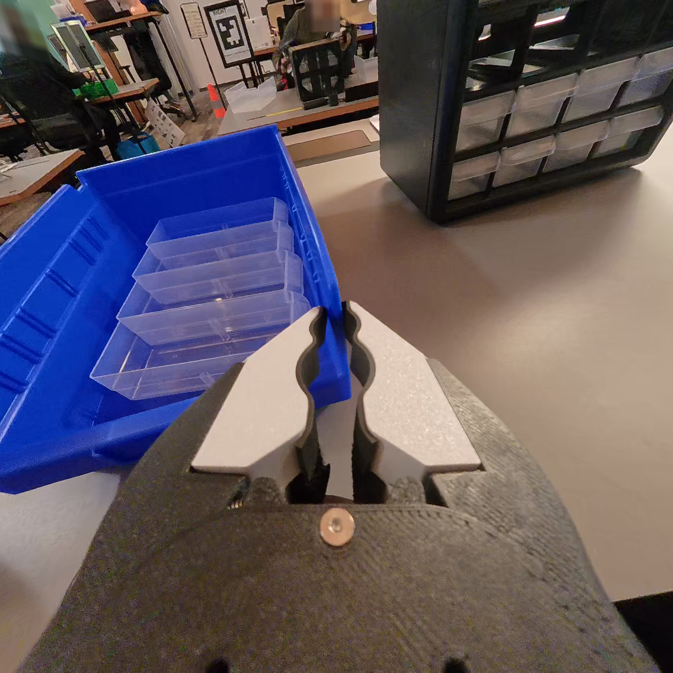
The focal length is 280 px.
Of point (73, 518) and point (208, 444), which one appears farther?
point (73, 518)

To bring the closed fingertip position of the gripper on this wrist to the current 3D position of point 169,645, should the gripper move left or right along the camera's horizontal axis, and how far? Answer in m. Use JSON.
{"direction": "left", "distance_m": 0.023}

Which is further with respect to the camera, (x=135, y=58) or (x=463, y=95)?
(x=135, y=58)

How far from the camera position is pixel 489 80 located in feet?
0.794

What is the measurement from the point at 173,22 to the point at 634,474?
23.097 feet

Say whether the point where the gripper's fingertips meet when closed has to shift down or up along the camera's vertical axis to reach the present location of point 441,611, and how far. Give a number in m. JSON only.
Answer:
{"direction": "down", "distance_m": 0.056}

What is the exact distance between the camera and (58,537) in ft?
0.559

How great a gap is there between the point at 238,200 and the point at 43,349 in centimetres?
23.5

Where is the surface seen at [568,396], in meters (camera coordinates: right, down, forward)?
(0.147, 0.038, 0.179)

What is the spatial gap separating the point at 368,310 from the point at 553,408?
0.487 ft

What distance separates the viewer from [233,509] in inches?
2.25

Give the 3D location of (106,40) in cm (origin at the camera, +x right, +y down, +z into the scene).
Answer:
(-314.1, -405.2, 386.0)

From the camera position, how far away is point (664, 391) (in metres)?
0.172

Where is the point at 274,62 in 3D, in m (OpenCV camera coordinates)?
(-0.398, -1.774, 1.829)

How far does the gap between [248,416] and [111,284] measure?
0.283 metres

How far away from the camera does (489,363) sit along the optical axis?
0.662 ft

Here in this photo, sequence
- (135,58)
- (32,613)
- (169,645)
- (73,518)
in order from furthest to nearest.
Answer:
(135,58) > (73,518) > (32,613) > (169,645)

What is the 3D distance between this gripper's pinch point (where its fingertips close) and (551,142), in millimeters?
310

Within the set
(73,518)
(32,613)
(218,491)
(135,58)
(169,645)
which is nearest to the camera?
(169,645)

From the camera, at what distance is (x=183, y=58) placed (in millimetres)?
4663

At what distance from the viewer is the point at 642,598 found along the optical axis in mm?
122

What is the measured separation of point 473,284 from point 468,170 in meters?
0.120

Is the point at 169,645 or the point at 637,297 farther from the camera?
the point at 637,297

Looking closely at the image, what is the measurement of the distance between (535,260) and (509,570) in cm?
28.7

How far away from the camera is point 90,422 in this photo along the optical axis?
0.677 feet

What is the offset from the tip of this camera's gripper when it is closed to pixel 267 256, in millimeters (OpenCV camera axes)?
(-63, -57, 105)

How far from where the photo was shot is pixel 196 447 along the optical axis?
0.223ft
